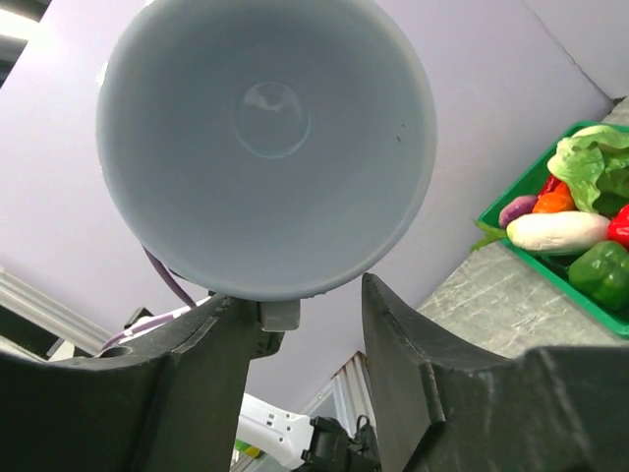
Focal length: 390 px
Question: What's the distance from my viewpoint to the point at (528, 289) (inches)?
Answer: 24.0 in

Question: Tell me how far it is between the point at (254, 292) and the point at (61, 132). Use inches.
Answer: 30.9 in

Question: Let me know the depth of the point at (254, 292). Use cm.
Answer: 10.8 cm

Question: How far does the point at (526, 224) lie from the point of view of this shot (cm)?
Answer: 55.6 cm

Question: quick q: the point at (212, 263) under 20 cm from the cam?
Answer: Yes

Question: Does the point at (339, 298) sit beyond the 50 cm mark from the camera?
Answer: Yes

